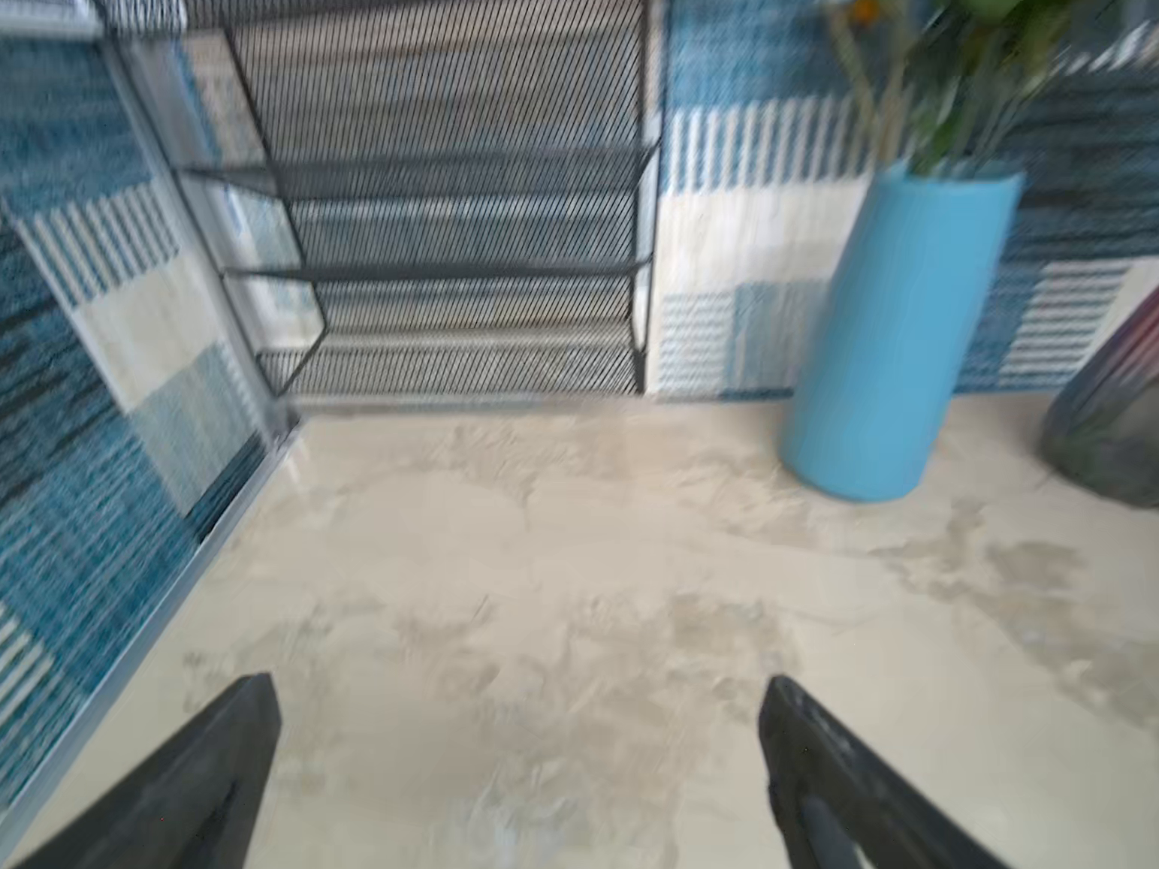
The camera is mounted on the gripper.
est. length of the tall blue vase at (930, 231): 20.8 cm
